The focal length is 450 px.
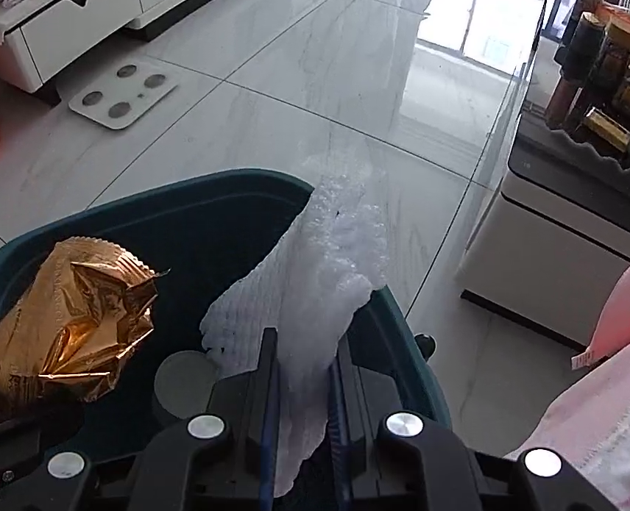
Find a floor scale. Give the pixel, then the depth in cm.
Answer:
[122,96], 126.6 cm

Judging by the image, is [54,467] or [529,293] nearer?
[54,467]

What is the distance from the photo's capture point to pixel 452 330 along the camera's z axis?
89.9cm

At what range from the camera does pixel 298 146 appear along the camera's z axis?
1185 millimetres

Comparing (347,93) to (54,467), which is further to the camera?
(347,93)

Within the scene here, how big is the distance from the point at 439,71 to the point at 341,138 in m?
0.524

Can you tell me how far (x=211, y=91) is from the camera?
4.261 ft

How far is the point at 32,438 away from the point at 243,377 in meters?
0.085

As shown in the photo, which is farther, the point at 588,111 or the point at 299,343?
the point at 588,111

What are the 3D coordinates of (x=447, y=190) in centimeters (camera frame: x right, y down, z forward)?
(34.3, -16.5, 112.9)

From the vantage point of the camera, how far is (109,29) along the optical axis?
4.135ft

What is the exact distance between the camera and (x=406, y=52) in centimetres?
147.8

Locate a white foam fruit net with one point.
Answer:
(303, 301)

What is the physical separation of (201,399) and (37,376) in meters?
0.168

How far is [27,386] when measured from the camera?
0.129 m

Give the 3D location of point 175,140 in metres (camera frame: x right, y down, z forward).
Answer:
(-0.384, -0.317, 1.176)

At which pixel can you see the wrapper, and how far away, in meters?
(68, 331), 0.142 meters

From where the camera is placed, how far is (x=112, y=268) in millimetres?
164

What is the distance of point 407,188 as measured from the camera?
3.686 feet

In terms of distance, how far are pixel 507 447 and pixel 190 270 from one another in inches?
29.79
